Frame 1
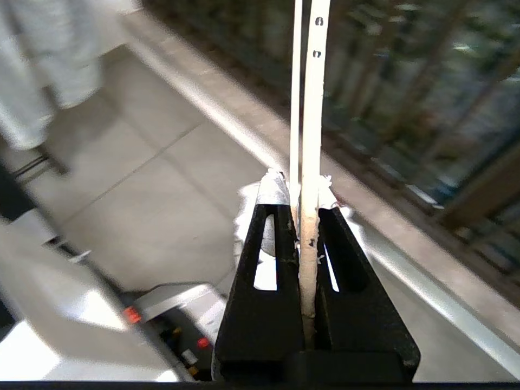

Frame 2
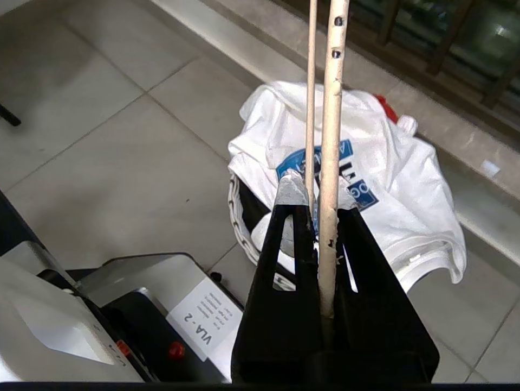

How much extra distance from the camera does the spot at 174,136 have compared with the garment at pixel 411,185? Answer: Something like 0.53 m.
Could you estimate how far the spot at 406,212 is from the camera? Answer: That's 0.55 m.
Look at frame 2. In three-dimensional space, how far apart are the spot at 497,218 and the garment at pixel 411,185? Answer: They're about 0.33 m apart.
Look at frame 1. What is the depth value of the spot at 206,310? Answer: The depth is 1.03 m.
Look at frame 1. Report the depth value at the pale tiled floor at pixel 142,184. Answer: Estimated at 1.49 m.
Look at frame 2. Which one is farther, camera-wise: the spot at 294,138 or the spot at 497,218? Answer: It would be the spot at 497,218.
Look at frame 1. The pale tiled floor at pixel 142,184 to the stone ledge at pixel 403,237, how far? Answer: I'd say 1.04 m.
